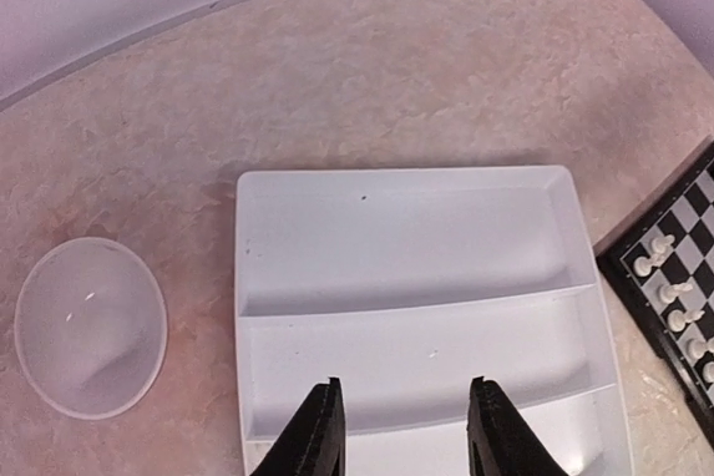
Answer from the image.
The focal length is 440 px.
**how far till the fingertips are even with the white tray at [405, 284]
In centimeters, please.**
The forward distance from the fingertips along the approach axis to the white tray at [405, 284] is 19 cm.

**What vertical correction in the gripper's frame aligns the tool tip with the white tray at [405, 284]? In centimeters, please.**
The up/down move of the end effector in its own frame that lines it up with the white tray at [405, 284] is 12 cm down.

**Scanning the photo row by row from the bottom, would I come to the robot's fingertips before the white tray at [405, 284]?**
Yes.

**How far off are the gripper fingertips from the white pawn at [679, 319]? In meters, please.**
Measured from the fingertips, the white pawn at [679, 319] is 0.34 m away.

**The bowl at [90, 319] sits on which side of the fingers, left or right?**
Aligning the TCP with the bowl at [90, 319] requires a shift to the left.

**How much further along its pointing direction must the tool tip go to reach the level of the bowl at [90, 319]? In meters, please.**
Looking down the gripper's axis, the fingertips are behind the bowl at [90, 319] by 0.12 m.

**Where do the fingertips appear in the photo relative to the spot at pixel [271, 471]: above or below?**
The fingertips appear above the spot at pixel [271, 471] in the photo.

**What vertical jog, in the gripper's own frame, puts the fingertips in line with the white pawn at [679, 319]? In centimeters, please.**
The up/down offset of the white pawn at [679, 319] from the tool axis, in the gripper's own frame, is 16 cm down.

